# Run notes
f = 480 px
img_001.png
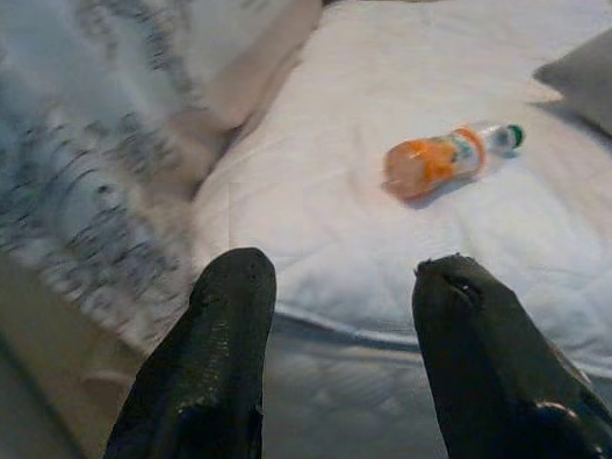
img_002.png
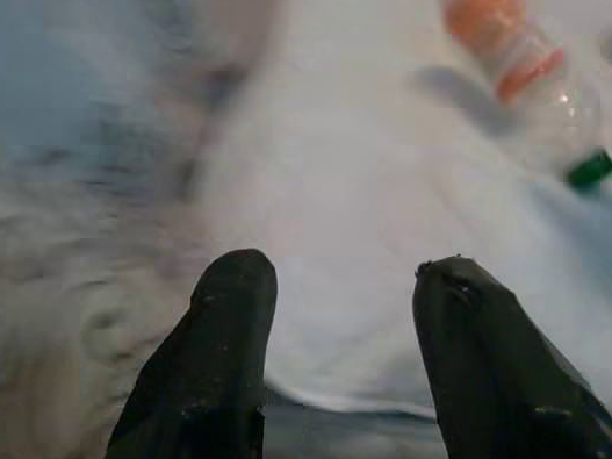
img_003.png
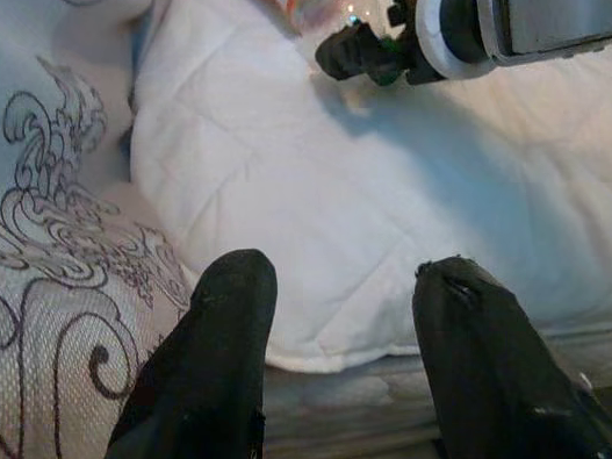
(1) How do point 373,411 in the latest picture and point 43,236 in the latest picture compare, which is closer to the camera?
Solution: point 43,236 in the latest picture
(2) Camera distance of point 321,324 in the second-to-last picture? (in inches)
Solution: 11.7
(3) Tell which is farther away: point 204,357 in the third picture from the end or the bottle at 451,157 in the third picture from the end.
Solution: bottle at 451,157 in the third picture from the end
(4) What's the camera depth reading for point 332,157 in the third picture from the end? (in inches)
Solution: 22.5
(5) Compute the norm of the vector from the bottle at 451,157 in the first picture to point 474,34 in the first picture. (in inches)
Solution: 23.6
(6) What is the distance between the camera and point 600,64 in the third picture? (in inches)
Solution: 14.1
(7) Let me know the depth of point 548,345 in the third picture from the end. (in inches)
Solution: 2.7
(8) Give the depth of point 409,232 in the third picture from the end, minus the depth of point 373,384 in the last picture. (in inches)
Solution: 4.7
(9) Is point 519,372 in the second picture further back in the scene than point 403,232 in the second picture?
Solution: Nope
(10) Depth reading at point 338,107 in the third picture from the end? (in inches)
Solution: 27.2
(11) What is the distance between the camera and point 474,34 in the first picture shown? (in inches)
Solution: 37.2
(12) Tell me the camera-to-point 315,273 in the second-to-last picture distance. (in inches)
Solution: 12.3
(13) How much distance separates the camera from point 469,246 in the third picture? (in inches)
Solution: 11.8
